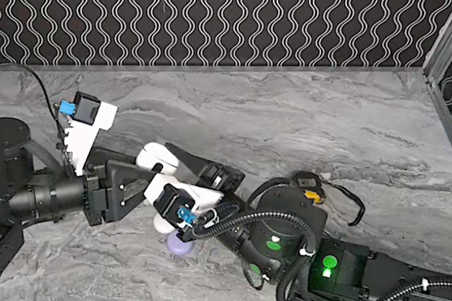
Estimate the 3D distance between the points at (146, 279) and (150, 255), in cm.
4.6
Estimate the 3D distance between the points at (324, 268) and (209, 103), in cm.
66.4
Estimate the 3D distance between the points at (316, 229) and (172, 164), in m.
0.21
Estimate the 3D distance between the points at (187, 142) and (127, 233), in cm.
25.4
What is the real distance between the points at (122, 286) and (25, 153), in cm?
46.0
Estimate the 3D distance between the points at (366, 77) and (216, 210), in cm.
83.7
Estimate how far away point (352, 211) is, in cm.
98.7
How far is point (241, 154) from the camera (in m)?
1.07
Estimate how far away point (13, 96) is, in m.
1.19
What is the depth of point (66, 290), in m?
0.89
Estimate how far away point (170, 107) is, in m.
1.16
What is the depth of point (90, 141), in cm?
57.7
